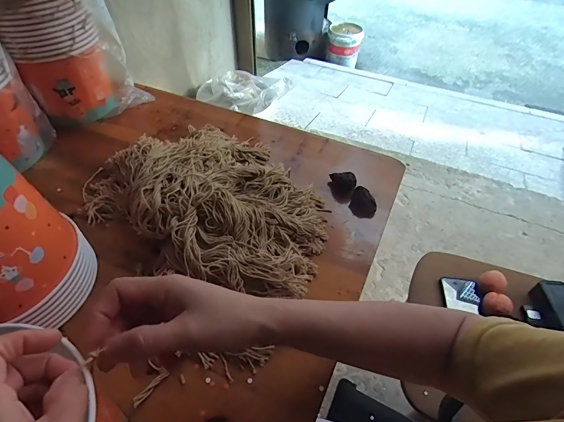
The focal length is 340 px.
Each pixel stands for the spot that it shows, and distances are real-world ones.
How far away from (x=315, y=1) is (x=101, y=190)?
2.36 metres

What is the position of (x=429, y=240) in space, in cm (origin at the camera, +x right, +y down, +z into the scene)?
(55.9, 11.3, 129.4)

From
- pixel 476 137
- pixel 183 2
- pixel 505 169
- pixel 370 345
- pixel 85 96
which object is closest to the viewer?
pixel 370 345

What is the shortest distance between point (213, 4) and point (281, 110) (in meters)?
0.80

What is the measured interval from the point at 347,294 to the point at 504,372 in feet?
0.62

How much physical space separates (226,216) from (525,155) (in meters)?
1.91

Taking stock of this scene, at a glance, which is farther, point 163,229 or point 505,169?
point 505,169

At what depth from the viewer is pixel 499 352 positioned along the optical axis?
26.7 centimetres

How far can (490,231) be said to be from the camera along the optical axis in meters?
1.32

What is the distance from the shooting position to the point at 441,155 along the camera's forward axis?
5.799 ft

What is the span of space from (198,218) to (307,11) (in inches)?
98.47

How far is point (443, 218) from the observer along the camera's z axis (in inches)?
54.63

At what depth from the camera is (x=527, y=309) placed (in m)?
0.69

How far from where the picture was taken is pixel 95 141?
0.60 m

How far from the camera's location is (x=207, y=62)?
1347 mm

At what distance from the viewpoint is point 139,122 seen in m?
0.65

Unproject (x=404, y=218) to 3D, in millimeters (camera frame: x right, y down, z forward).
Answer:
(492, 32, 1368)

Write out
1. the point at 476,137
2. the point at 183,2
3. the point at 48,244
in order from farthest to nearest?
the point at 476,137 > the point at 183,2 > the point at 48,244

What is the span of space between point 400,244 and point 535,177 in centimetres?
85.4

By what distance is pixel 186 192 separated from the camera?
0.44 meters

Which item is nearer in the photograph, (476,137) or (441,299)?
(441,299)

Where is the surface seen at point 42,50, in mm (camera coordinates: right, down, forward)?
(-364, -245, 519)
